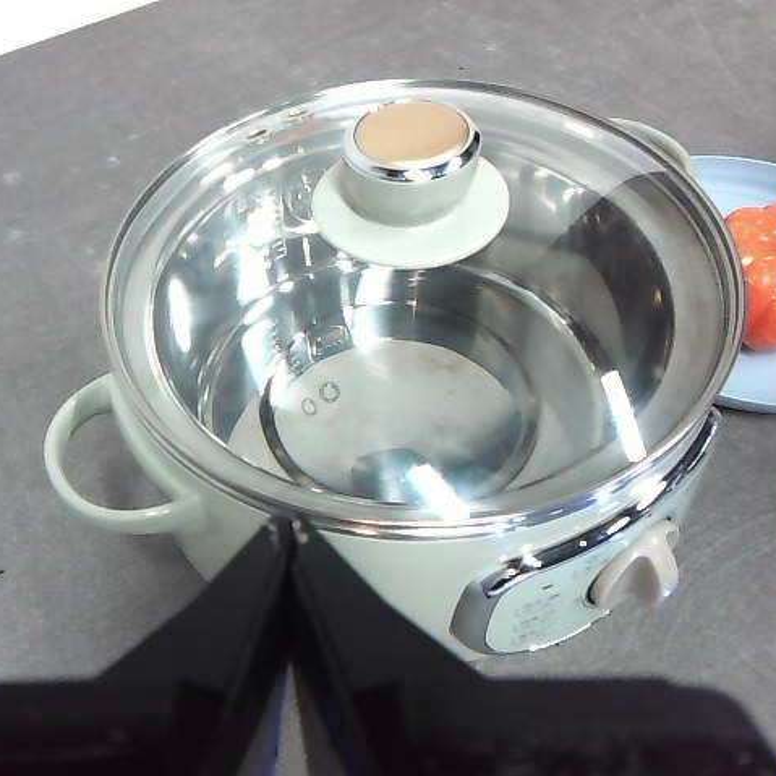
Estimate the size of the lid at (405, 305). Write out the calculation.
True size ≈ 23.2 cm
Edge pixels: (106, 314), (740, 295)
Size in the image = √((740 - 106)² + (314 - 295)²) = 634 px
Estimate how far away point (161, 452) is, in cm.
25.7
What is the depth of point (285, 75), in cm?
62.6
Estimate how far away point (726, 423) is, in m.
0.386
